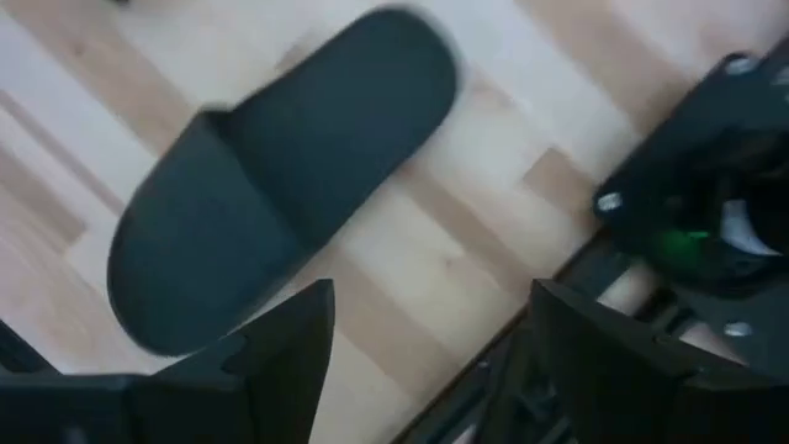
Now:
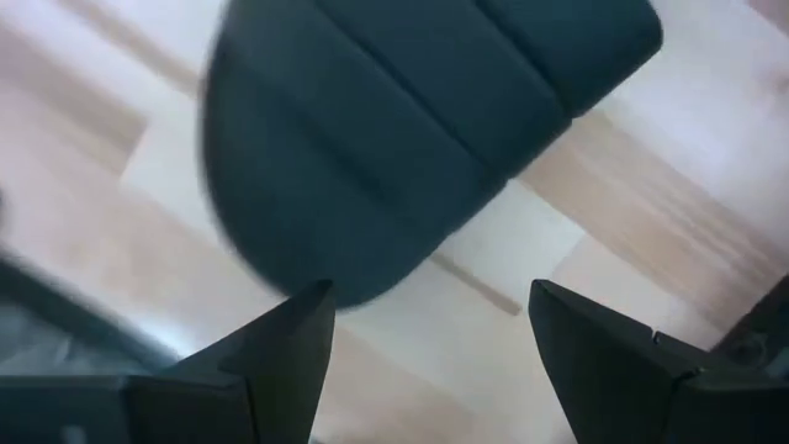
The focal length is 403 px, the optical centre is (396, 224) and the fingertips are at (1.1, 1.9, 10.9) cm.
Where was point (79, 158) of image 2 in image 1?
[37, 242]
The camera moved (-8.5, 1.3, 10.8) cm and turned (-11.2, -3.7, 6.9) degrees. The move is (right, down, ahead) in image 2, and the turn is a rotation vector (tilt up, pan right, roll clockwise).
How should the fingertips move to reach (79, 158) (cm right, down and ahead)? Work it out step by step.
In image 1: (37, 242)
Lens distortion: small
With the camera's turn undone = (37, 242) rotated by (11.2, 3.7, -6.9) degrees = (81, 204)
Parallax in y = 204 - 158 = 46 px
Pixels from centre = 204 - 224 = -20 px
Depth = (focal length * move down - pixels from centre * move ahead) / parallax = (403 * 1.3 - (-20) * 10.8) / 46 = (523.9 - (-216)) / 46 = 739.9 / 46 = 16.1 cm
Right of the camera = (x - centre x) * depth / focal length = (79 - 396) * 16.1 / 403 = -12.7 cm
Down from the camera = (y - centre y) * depth / focal length = (158 - 224) * 16.1 / 403 = -2.6 cm
Offset = (right, down, depth) - fingertips = (-12.7, -2.6, 16.1) - (1.1, 1.9, 10.9) = (-13.8, -4.5, 5.2) cm
Would closing now pinch that exact spot? no
